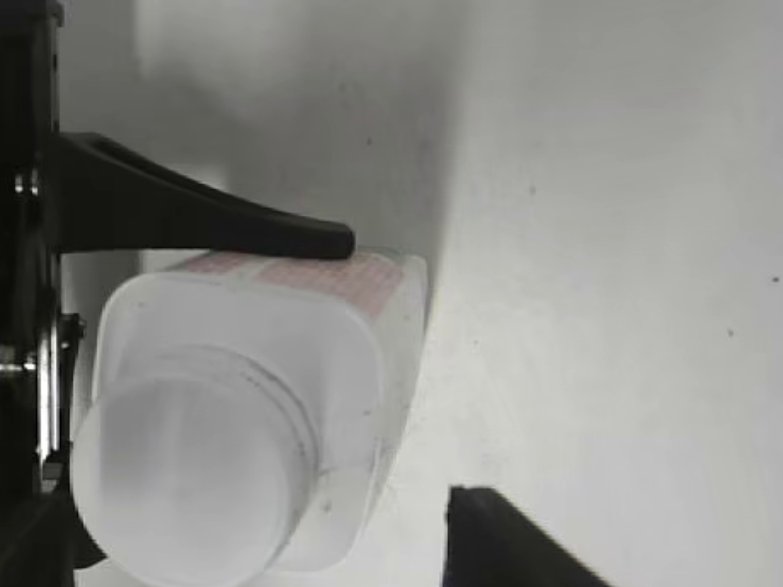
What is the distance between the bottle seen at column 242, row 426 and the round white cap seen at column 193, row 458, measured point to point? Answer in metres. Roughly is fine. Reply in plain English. The Euclidean distance from the bottle seen at column 242, row 426 to the round white cap seen at column 193, row 458 measures 0.01 metres.
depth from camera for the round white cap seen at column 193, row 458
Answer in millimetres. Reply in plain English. The z-distance from the camera to the round white cap seen at column 193, row 458 is 130 millimetres.
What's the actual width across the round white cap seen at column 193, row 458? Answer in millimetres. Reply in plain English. Edge to edge, the round white cap seen at column 193, row 458 spans 37 millimetres.
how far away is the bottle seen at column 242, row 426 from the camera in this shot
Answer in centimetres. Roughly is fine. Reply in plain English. The bottle seen at column 242, row 426 appears at a camera distance of 13 centimetres.
